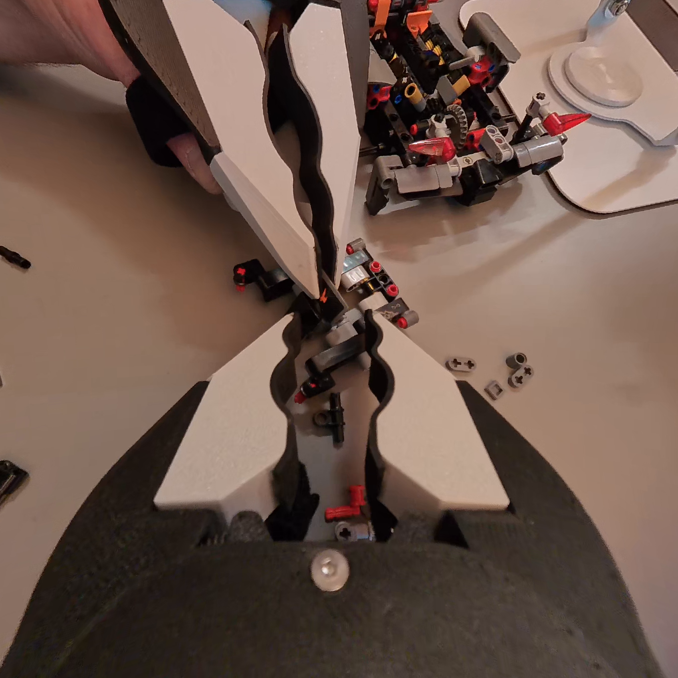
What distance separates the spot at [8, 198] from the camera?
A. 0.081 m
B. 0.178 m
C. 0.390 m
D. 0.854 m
B.
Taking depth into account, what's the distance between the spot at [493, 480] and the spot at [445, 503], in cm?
1.3 cm
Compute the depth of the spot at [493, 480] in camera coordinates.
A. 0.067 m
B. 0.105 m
A.
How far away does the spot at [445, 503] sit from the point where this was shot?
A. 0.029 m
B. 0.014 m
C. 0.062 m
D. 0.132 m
C.
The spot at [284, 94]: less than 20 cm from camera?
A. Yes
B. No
A.
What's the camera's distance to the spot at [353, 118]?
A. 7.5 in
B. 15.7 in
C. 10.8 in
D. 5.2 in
D.
